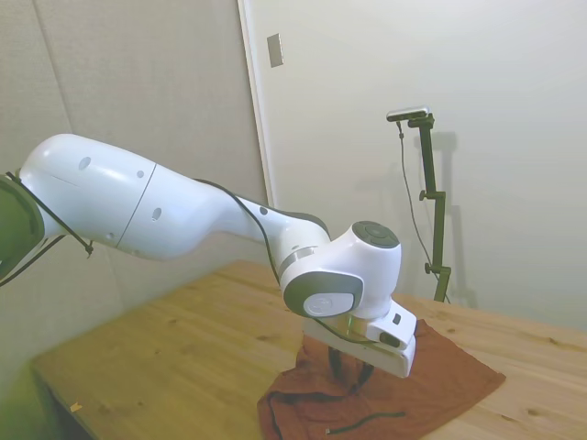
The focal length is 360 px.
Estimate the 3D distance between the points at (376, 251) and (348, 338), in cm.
20.4
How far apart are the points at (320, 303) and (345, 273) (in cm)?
5.3
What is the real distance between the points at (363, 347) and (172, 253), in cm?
36.3
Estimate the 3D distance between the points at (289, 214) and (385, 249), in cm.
17.2
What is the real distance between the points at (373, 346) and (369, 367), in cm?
6.0
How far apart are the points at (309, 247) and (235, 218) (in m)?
0.116
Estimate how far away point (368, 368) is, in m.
0.629
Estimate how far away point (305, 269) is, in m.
0.484
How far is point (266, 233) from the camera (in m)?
0.565
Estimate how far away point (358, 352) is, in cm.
61.3
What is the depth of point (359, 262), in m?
0.487
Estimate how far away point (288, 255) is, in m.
0.525
